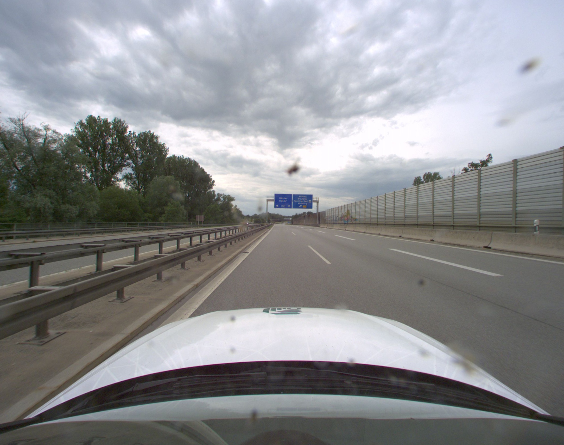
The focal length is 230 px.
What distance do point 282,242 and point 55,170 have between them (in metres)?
43.6

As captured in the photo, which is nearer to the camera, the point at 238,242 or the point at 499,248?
the point at 499,248

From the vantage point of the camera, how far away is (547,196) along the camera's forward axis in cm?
1023

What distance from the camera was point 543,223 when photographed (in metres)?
10.4

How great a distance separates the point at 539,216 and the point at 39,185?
61.0 m

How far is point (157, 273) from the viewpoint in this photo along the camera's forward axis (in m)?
4.62

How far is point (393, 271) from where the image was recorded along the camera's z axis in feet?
23.0

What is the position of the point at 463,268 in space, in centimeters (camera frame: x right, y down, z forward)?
(564, 141, 736)

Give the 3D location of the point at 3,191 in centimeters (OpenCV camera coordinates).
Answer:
(-3136, -341, 2575)

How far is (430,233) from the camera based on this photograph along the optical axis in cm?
1593

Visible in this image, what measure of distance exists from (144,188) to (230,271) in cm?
8497

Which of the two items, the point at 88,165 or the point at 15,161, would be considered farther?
the point at 88,165

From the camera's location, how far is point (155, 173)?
255 feet

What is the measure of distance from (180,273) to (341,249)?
860cm

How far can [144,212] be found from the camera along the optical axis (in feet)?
212

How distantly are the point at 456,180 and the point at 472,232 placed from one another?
4.47 metres

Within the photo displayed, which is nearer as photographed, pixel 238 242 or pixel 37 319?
pixel 37 319

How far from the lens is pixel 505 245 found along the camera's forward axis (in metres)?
10.6

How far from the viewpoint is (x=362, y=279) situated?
6.11 metres

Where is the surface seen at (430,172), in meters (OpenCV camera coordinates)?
(48.75, -16.19, 77.04)

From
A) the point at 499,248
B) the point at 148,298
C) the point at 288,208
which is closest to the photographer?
the point at 148,298

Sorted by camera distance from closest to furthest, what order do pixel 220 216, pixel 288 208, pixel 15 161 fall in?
pixel 15 161, pixel 288 208, pixel 220 216

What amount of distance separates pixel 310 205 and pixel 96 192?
50.4 meters
